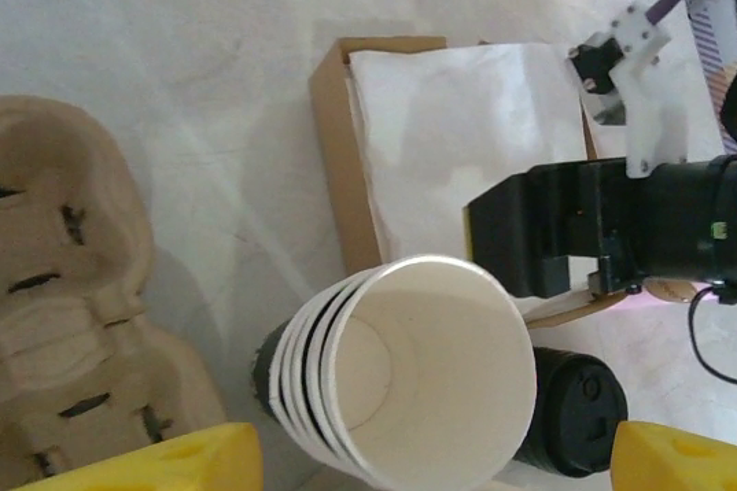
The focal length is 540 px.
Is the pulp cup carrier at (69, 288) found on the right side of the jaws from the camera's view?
no
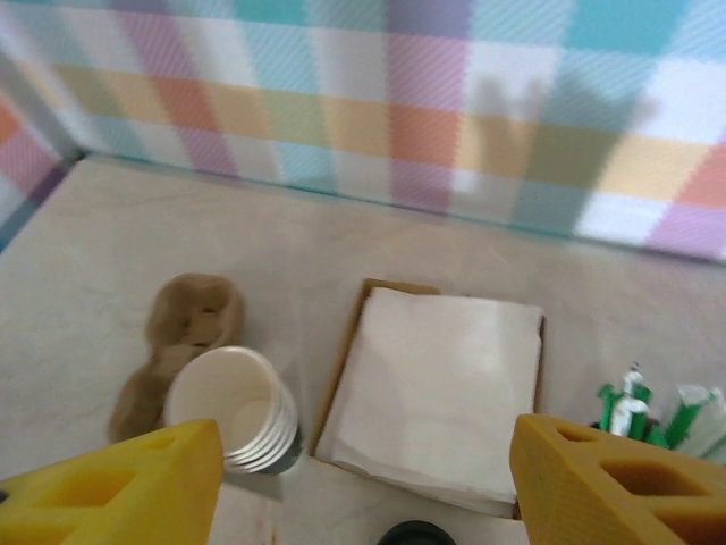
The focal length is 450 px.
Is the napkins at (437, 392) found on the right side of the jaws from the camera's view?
yes
